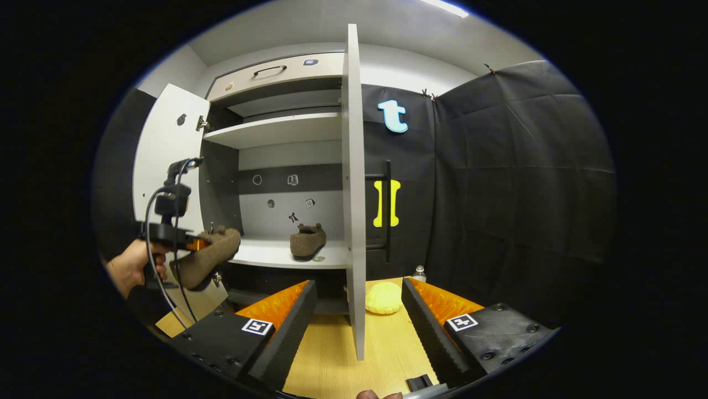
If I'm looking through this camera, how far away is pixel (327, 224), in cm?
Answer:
Roughly 74.0 cm.
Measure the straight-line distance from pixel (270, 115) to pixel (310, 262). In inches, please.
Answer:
Roughly 27.4 in.
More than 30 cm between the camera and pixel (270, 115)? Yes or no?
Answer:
Yes.
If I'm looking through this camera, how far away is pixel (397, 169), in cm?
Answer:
Roughly 112.0 cm.
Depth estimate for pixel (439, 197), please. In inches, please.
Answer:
Roughly 45.5 in.
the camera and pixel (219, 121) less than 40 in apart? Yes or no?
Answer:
Yes.
